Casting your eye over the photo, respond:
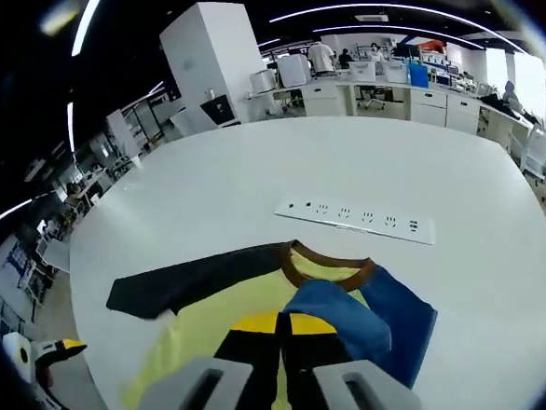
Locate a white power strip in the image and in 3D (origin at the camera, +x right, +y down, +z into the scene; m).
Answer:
(355, 220), at (0.141, 0.025, 0.313)

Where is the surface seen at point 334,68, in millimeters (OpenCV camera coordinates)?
(1304, -3041, 3396)

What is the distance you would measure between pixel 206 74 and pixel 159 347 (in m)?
2.929

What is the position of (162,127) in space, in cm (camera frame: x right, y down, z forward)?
(-362.5, -261.6, 535.7)

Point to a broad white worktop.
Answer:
[252, 182]

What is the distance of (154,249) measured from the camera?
412 millimetres

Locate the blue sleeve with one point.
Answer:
[347,321]

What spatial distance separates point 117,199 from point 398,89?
464.7cm

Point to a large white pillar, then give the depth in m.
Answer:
(216, 65), 2.037 m

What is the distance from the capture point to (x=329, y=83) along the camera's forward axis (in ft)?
5.646

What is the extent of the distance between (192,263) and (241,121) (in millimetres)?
2535

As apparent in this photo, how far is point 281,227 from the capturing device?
13.81 inches

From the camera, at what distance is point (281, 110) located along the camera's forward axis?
249.2cm

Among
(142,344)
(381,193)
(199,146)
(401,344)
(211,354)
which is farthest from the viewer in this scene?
(199,146)

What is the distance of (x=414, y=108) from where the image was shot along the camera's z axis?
4.524ft

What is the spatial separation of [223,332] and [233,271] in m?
0.101

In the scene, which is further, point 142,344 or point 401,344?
point 142,344

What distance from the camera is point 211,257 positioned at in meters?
0.337

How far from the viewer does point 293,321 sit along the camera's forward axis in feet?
0.299

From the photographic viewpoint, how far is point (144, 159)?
4.478 feet

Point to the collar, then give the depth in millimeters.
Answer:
(332, 265), 260 millimeters

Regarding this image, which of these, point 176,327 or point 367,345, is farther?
point 176,327
